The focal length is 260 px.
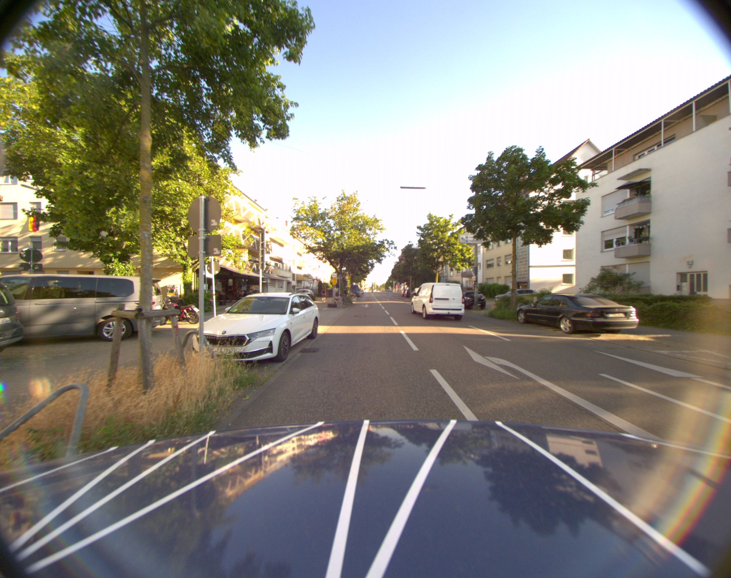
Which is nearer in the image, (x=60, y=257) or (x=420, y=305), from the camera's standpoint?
(x=420, y=305)

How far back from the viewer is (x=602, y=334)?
917 cm

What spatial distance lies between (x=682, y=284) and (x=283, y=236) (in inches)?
1546

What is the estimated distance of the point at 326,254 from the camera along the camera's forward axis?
24.8 m

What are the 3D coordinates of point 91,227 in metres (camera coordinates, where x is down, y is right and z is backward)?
(-3.27, -13.99, -13.06)

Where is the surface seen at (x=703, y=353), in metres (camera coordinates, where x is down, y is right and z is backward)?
(1.57, 8.62, -6.57)

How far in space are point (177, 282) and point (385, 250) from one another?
750 inches

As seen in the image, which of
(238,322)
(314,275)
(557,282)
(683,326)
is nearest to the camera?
(238,322)

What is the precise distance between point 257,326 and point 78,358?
15.4 ft

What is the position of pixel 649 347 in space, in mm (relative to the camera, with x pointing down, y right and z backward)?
(1578, 8001, -7274)

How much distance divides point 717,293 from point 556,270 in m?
15.3

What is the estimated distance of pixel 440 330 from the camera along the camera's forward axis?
32.2ft

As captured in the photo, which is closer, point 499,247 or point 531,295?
point 531,295

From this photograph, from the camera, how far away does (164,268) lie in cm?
2050

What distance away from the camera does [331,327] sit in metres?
11.3

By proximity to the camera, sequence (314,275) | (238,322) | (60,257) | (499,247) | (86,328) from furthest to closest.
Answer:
(314,275) → (499,247) → (60,257) → (86,328) → (238,322)

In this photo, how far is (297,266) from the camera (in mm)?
50309

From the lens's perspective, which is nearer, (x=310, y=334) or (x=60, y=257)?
(x=310, y=334)

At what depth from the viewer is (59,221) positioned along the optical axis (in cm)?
1001

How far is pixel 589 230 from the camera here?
21.7 metres

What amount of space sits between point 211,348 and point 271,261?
30.7 m

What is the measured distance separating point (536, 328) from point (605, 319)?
9.11ft

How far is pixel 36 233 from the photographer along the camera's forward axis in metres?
20.4
